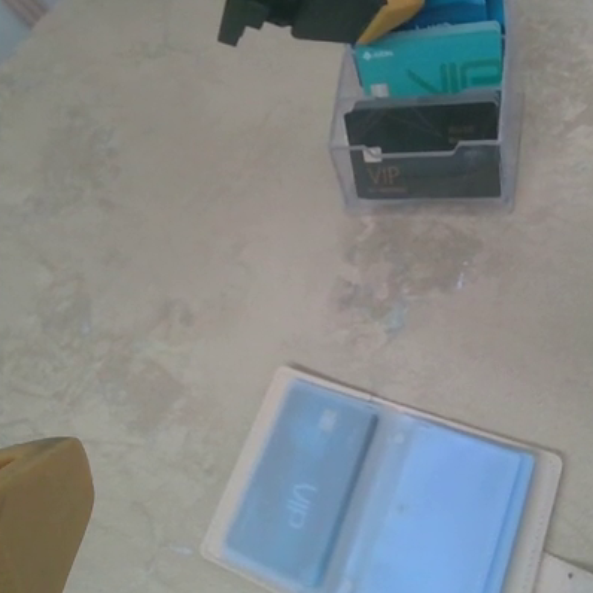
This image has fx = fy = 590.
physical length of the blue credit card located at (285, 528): 9.5 cm
